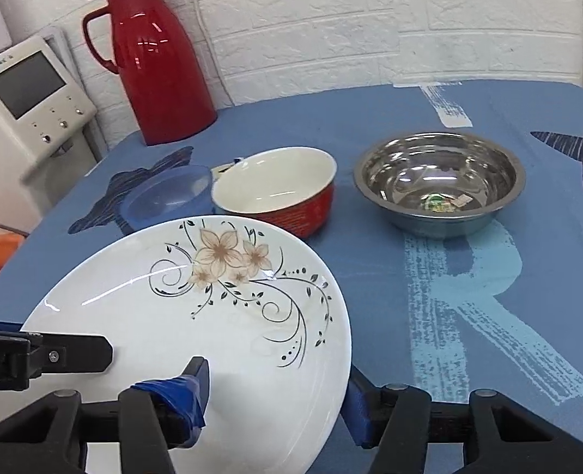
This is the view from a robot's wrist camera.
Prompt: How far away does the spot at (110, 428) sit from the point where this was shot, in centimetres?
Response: 7.9cm.

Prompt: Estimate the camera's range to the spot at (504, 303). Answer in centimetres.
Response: 25.4cm.

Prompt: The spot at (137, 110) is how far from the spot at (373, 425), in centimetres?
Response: 66.9cm.

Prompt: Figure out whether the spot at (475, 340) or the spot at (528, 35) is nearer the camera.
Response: The spot at (475, 340).

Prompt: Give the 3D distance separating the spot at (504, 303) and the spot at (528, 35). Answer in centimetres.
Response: 55.6cm.

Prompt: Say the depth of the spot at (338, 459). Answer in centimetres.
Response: 19.3cm.

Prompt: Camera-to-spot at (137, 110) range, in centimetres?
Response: 63.6cm.

